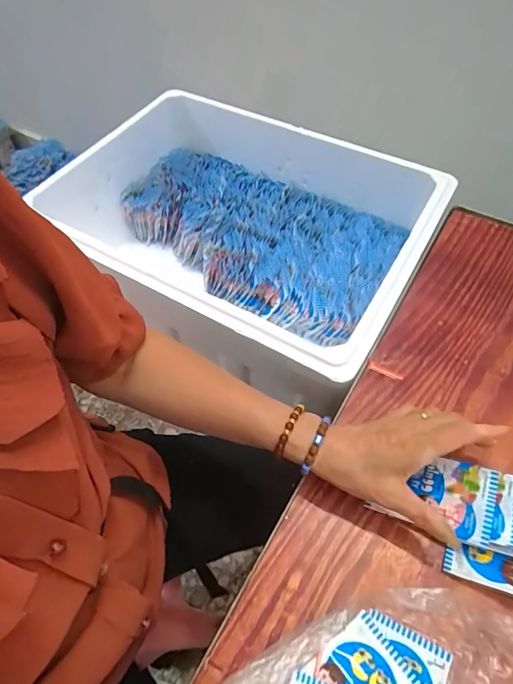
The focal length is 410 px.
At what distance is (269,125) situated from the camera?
737mm

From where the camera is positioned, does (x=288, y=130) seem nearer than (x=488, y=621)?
No

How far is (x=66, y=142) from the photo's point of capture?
103.7 centimetres

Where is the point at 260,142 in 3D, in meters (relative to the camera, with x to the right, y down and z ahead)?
(0.008, -0.374, 0.771)

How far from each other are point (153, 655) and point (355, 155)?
0.79m

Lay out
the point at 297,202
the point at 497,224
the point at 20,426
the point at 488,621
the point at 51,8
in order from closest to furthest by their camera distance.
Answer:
the point at 20,426 → the point at 488,621 → the point at 497,224 → the point at 297,202 → the point at 51,8

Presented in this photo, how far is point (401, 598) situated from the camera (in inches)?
13.51

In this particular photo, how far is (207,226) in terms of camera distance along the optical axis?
746 millimetres

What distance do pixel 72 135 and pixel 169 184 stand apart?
1.365 ft

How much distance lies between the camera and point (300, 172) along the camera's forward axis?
77.4cm

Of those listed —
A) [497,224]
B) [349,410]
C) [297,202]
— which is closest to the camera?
[349,410]

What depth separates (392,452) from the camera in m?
0.34

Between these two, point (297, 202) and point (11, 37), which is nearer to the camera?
point (297, 202)

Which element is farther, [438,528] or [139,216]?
[139,216]

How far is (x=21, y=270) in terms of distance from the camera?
247 mm

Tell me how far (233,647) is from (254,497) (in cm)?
22.8

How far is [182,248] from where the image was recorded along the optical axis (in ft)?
2.60

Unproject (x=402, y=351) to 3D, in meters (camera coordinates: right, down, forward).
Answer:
(0.171, 0.011, 0.481)

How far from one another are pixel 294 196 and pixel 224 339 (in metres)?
0.39

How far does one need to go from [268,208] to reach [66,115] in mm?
617

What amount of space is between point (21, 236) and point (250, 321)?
29.6 centimetres

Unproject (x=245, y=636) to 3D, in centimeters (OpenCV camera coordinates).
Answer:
(-0.9, 24.1, 33.8)

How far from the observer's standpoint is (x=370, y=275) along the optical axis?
67.6 centimetres
